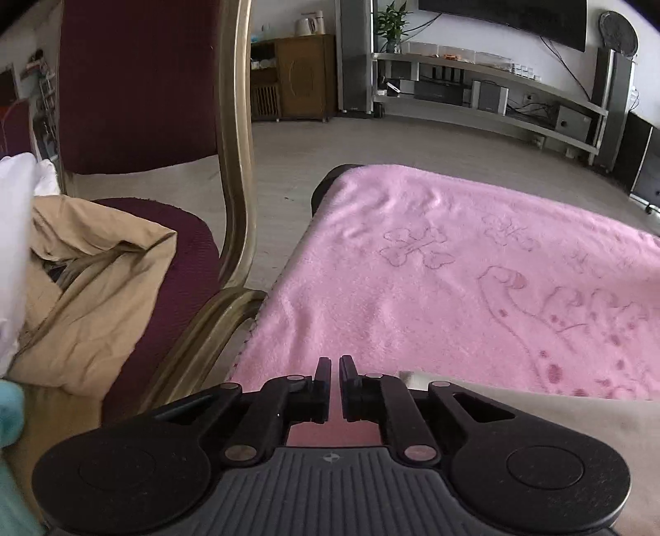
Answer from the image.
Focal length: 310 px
**What's the length of the vector from point column 229, row 297 to point column 396, row 259? In mm, please. Digits only.**
145

**what is distance of point column 133, row 114 to the camera
In mm, please. Digits only.**
234

**Is the distance from the camera to point column 408, row 336 smaller than the distance from the camera to point column 276, row 55? (yes/no)**
Yes.

**From where this photo was taken, how far away is point column 231, row 522? In mm, please. Digits only.**
39

**What depth does the camera see point column 229, row 297 at? In mm, please. Digits only.**
236

**Based on this photo, what's the distance between point column 404, row 298 and point column 276, row 55? In mm, please. Digits only.**
2053

**Camera distance of point column 396, row 259? In mm, please. Digits only.**
265

